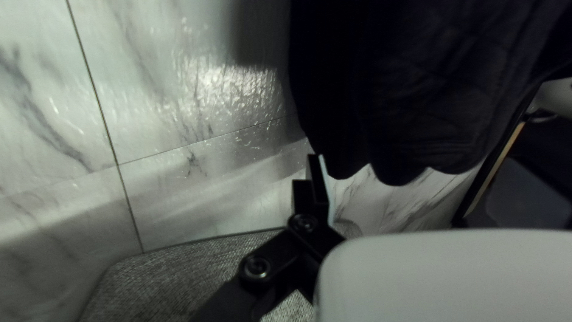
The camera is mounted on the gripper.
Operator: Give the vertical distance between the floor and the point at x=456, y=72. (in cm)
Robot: 9.5
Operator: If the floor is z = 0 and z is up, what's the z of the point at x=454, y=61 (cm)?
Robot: 9.3
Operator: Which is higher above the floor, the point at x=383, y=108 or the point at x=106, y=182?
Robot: point at x=383, y=108
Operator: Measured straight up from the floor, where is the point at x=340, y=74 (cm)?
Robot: 4.4
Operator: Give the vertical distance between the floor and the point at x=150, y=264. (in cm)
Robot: 1.7
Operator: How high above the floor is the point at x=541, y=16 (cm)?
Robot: 10.3
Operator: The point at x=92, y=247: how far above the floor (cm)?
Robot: 0.0
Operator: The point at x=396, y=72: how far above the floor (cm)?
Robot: 8.2
